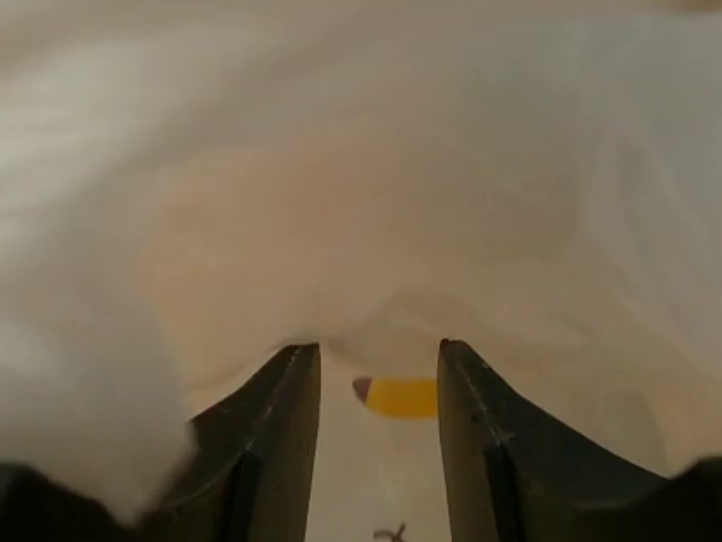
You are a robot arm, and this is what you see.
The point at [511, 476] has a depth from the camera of 9 cm.
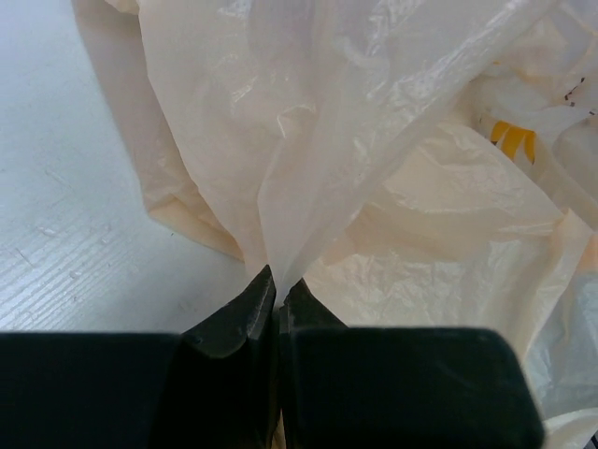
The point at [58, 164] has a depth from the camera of 17 cm.
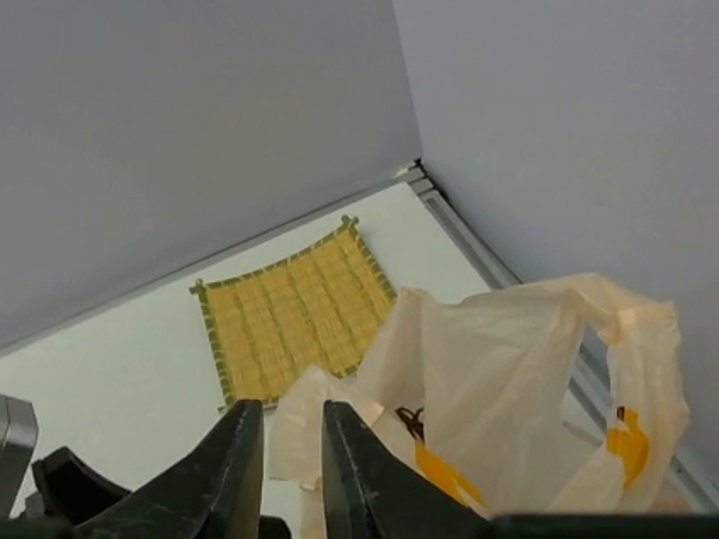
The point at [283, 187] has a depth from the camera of 87 cm.
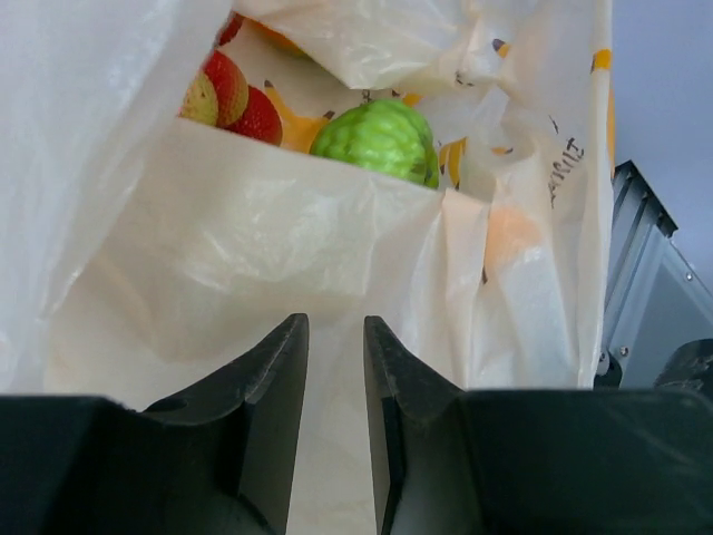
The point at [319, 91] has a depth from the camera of 29 cm.
